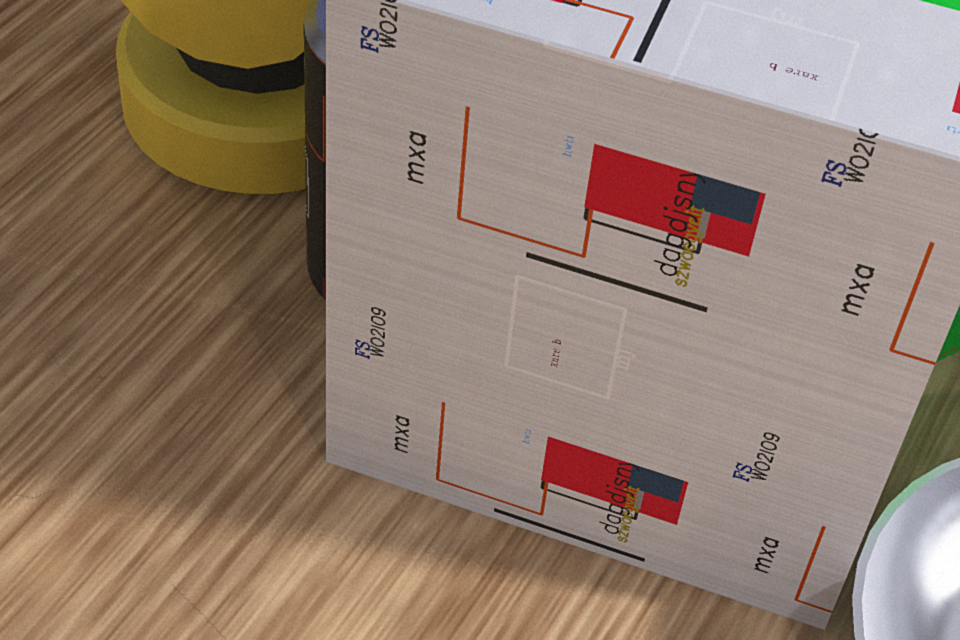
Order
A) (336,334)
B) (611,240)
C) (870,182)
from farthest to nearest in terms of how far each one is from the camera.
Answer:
(336,334), (611,240), (870,182)

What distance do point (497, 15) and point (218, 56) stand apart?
8.84 inches

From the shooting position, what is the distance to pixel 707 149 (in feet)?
1.397

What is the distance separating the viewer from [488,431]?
21.20 inches

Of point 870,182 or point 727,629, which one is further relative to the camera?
point 727,629

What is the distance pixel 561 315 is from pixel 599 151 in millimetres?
65

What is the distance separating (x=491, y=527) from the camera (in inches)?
22.42

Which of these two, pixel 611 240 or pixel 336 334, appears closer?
pixel 611 240

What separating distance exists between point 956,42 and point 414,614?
246mm

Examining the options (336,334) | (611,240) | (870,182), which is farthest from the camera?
(336,334)

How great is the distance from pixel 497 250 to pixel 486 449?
9.1cm

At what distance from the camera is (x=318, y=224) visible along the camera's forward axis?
0.601 metres

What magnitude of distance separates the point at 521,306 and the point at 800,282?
0.085m

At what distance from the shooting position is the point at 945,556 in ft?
1.832

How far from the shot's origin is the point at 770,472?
1.656 ft

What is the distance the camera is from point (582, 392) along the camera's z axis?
0.509 m

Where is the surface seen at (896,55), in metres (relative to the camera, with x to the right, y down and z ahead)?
(0.105, -0.066, 0.425)

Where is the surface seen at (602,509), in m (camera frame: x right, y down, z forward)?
(0.039, 0.061, 0.546)

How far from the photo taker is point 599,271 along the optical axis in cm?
47.0

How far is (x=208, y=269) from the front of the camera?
0.639 m

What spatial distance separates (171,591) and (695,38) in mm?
251

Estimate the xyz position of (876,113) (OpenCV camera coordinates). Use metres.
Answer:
(0.096, -0.050, 0.410)
